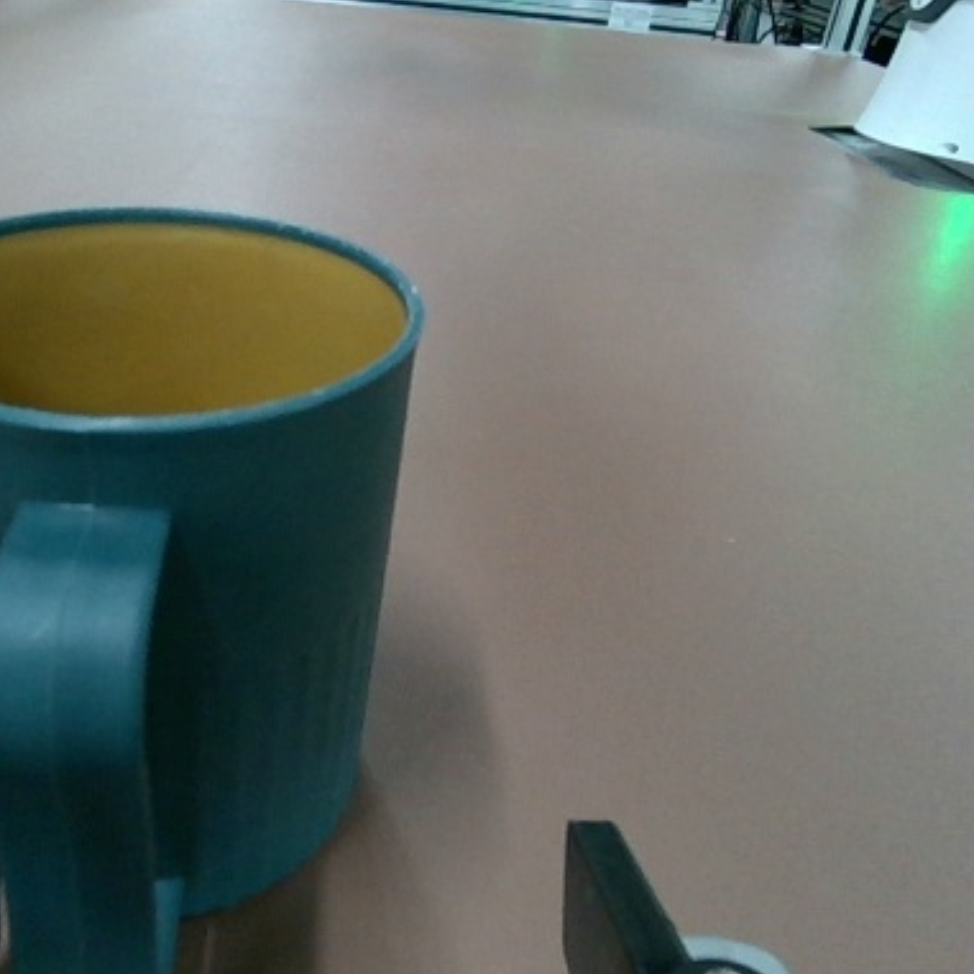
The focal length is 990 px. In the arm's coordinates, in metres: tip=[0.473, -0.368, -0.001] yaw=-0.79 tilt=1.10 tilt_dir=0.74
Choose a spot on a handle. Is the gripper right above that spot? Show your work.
Handle: pixel (67, 604)
Spot straight below the gripper: (282, 838)
Offset right in the picture ≈ -0.022 m
Offset up in the picture ≈ -0.028 m, after correcting for the viewing angle (in raw pixels, the point is above the landing spot)
Picture right, in the arm's axes = (cos(yaw), sin(yaw)) = (cos(-0.79), sin(-0.79)) = (0.704, -0.710)
Picture up, in the arm's axes = (-sin(yaw), cos(yaw)) = (0.710, 0.704)
Move = offset right × picture right + offset up × picture up = -0.022 × (0.704, -0.710) + (-0.028) × (0.710, 0.704) = (-0.035, -0.004) m
Target = tip + move = (0.473, -0.368) + (-0.035, -0.004) = (0.438, -0.372) m
Length of the move = √((-0.035)² + (-0.004)²) = 0.035 m
Lined up (within 0.02 m)? 0.035 ≥ 0.02, so no
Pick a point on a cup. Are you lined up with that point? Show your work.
Cup: pixel (123, 484)
Spot straight below the gripper: (282, 838)
Offset right in the picture ≈ -0.019 m
Offset up in the picture ≈ -0.014 m, after correcting for the viewing angle (in raw pixels, the point is above the landing spot)
Picture right, in the arm's axes = (cos(yaw), sin(yaw)) = (cos(-0.79), sin(-0.79)) = (0.704, -0.710)
Picture up, in the arm's axes = (-sin(yaw), cos(yaw)) = (0.710, 0.704)
Move = offset right × picture right + offset up × picture up = -0.019 × (0.704, -0.710) + (-0.014) × (0.710, 0.704) = (-0.023, 0.004) m
Target = tip + move = (0.473, -0.368) + (-0.023, 0.004) = (0.450, -0.364) m
Length of the move = √((-0.023)² + 0.004²) = 0.023 m
Lined up (within 0.02 m)? 0.023 ≥ 0.02, so no
